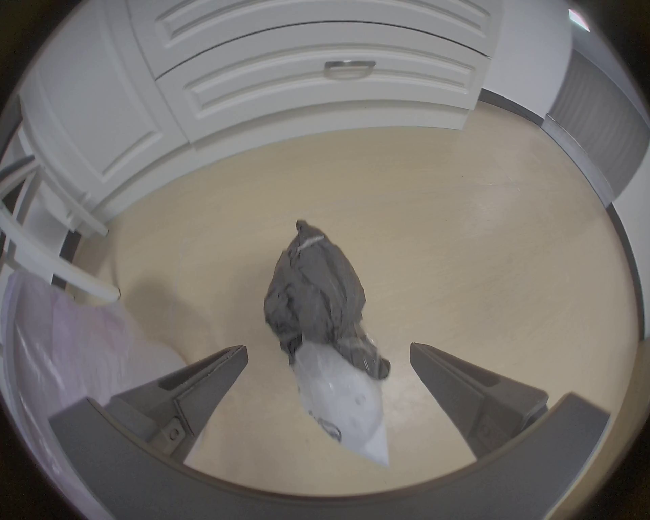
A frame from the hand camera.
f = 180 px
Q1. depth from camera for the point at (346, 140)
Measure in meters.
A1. 0.375 meters.

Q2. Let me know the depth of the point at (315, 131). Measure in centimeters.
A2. 39.5 centimeters.

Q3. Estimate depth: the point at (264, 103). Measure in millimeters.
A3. 291 millimeters.

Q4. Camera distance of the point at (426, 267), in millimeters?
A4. 226 millimeters.

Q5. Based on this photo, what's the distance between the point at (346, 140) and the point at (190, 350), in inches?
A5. 20.6 inches.

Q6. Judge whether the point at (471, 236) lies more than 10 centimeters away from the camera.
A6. Yes.

